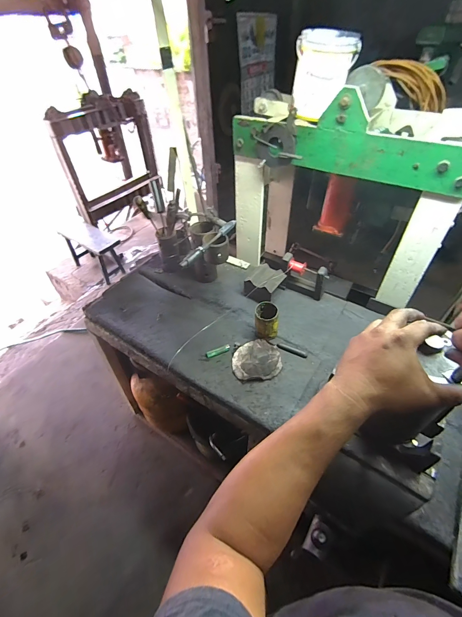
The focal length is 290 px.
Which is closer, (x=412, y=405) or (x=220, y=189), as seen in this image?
(x=412, y=405)

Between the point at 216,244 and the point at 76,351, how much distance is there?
143.1 centimetres

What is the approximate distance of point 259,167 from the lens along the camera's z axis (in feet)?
3.48

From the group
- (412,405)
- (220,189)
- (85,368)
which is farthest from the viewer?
(220,189)

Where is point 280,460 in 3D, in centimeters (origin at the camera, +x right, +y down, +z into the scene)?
(5.8, 17.8, 33.8)

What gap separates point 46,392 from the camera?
1765 mm

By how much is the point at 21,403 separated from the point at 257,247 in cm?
165.2

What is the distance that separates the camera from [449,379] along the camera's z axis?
1.132 ft

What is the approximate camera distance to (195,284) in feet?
3.87

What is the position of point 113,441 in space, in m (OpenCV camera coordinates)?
(-0.619, 0.701, 1.521)

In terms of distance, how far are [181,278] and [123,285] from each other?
0.25m

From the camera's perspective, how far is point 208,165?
2.42 meters

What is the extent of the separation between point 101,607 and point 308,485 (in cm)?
131.7

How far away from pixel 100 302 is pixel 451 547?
1.22 meters

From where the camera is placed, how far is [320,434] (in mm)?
339

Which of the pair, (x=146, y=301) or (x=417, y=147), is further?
(x=146, y=301)

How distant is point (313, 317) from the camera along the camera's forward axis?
41.41 inches

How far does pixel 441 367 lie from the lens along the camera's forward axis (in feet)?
1.16

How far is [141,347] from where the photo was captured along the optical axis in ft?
3.29

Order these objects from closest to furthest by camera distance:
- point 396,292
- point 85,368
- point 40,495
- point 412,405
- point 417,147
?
point 412,405 < point 417,147 < point 396,292 < point 40,495 < point 85,368

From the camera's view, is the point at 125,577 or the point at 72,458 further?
the point at 72,458

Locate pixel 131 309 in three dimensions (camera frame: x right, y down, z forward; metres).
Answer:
(-0.385, 0.004, 1.117)

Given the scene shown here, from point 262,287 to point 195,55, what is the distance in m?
1.86
